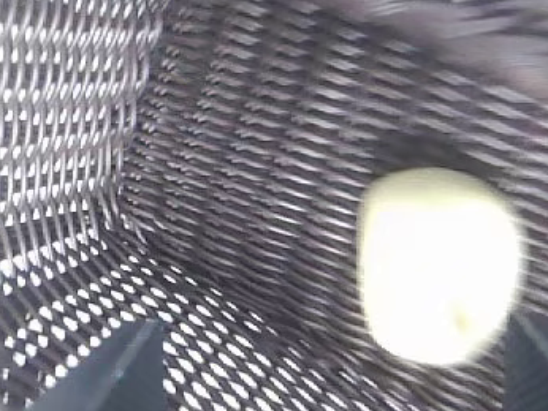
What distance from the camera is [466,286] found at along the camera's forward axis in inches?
10.13

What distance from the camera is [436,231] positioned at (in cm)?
25.6

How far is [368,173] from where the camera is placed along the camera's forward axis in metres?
0.278

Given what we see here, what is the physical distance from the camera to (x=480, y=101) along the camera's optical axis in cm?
25.9

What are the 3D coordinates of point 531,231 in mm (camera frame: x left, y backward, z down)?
(-84, -262, 9)

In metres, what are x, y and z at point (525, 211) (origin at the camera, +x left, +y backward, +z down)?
(-0.082, -0.261, 0.002)

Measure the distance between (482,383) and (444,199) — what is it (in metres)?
0.069

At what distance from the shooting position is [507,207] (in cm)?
26.0

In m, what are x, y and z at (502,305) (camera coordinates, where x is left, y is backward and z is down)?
(-0.073, -0.257, 0.032)

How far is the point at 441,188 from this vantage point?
25.5cm

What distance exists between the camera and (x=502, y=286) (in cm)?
25.6

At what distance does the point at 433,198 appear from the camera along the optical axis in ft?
0.838

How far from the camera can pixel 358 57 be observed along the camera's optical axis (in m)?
0.271
